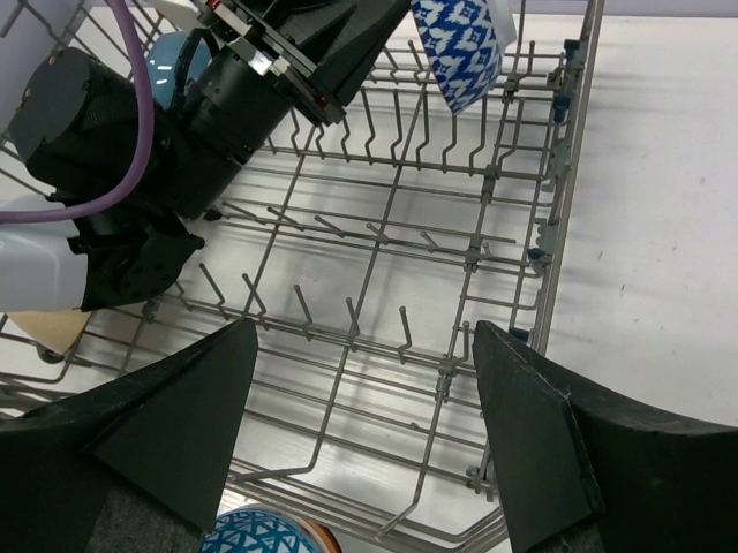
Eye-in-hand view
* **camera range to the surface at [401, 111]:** 494 mm
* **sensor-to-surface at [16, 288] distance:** 256 mm
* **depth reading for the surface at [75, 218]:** 256 mm
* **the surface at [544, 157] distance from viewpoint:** 428 mm
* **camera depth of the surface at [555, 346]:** 389 mm
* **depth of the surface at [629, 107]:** 455 mm
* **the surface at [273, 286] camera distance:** 458 mm
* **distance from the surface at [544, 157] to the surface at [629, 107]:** 116 mm
